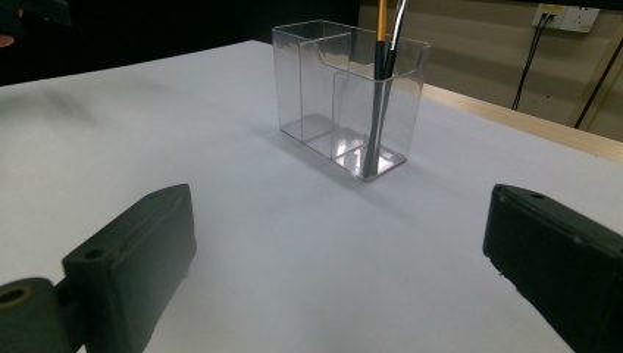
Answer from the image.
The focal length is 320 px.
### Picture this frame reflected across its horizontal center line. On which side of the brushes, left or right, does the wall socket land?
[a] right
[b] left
[a]

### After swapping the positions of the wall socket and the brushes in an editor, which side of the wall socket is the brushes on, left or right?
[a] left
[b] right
[b]

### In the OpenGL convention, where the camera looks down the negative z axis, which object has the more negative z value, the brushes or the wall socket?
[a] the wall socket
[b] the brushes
[a]

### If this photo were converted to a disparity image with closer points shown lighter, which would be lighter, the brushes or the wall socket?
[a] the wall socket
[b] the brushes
[b]

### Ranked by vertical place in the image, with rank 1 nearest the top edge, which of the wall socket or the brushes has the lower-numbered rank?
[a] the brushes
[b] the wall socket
[b]

